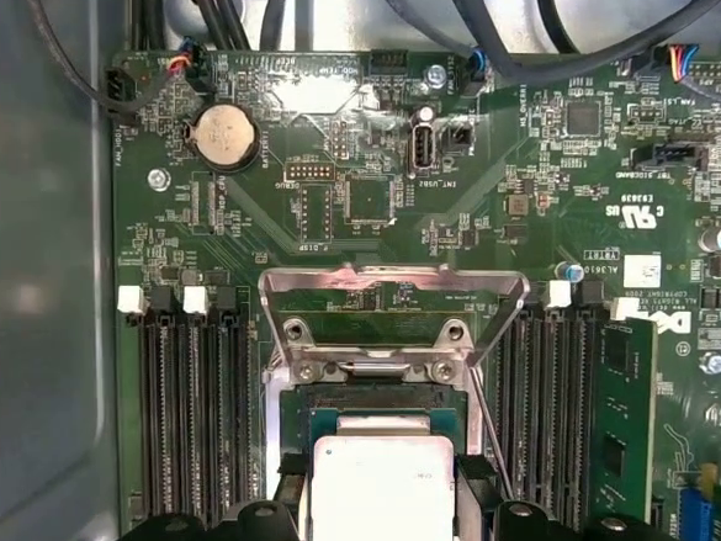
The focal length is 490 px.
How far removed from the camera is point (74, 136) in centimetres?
15.2

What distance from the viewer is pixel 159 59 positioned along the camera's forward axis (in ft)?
0.555

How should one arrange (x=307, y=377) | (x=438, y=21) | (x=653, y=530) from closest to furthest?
1. (x=653, y=530)
2. (x=307, y=377)
3. (x=438, y=21)

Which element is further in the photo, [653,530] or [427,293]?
[427,293]

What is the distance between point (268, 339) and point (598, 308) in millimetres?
113

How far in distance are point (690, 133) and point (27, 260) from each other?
0.705 feet

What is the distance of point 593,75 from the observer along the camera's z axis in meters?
0.173

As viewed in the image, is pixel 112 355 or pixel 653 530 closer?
pixel 653 530

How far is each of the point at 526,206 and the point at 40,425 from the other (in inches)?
6.55

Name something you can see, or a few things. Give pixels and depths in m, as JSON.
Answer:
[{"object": "motherboard socket", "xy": [375, 396], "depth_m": 0.157}, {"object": "memory stick", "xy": [625, 417], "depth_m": 0.152}]

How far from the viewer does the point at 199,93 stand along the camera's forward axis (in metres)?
0.169

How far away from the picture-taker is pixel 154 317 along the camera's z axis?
161 millimetres

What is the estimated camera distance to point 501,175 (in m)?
0.173

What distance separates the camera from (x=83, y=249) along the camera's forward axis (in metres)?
0.156

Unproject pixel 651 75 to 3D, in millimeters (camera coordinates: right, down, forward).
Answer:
(103, -69, 174)

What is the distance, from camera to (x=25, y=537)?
12.5 centimetres

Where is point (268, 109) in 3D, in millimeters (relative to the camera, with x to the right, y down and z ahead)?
(-32, -56, 170)

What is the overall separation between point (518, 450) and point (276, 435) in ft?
0.283
